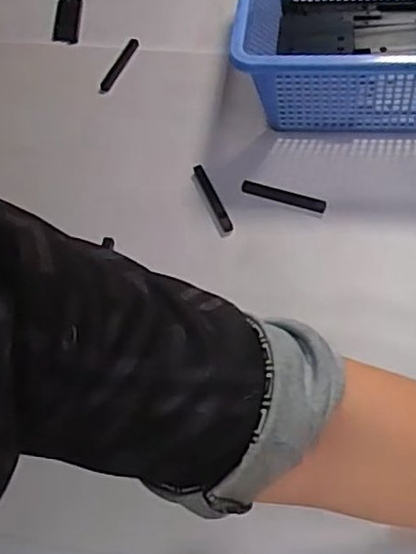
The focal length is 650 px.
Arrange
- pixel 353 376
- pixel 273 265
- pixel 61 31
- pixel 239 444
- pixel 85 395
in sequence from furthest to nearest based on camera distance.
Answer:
pixel 61 31, pixel 273 265, pixel 353 376, pixel 239 444, pixel 85 395

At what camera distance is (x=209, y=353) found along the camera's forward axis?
0.901 ft

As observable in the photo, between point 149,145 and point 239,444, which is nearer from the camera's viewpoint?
point 239,444

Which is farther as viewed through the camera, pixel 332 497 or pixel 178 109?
pixel 178 109

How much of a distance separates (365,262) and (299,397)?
24.5cm

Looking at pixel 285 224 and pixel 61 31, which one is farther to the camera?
pixel 61 31

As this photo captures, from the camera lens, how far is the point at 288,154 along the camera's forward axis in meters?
0.598

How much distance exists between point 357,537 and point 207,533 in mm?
95

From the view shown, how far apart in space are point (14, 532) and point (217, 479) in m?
0.219

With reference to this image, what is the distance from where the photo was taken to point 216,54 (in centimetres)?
68.3

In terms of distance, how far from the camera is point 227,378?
27.3 cm

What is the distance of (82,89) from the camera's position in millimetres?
696

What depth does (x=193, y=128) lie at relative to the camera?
2.154 ft

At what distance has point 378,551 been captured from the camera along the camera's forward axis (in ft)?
1.317

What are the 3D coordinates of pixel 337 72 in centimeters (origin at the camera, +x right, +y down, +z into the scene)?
(10.7, -16.8, 52.7)

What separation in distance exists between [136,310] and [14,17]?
641mm

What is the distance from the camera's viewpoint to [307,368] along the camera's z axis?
0.312 metres

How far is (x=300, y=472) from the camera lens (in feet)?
1.078

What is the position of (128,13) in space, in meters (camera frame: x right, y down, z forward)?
(-0.096, -0.319, 0.788)

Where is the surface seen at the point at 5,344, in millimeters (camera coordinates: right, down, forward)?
(-61, 20, 206)

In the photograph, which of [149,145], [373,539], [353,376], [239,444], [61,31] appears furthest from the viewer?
[61,31]

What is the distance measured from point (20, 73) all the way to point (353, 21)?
1.196 feet

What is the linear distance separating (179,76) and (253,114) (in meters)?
0.104
